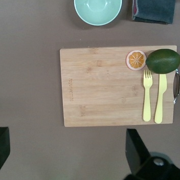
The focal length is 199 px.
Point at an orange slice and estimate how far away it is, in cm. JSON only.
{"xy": [135, 60], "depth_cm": 55.4}
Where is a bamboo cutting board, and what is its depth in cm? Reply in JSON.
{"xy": [107, 86], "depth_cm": 57.3}
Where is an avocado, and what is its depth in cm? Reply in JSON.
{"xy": [163, 61], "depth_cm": 49.8}
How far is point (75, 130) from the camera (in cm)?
61.3
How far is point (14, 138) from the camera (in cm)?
62.1
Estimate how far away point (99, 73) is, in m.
0.567
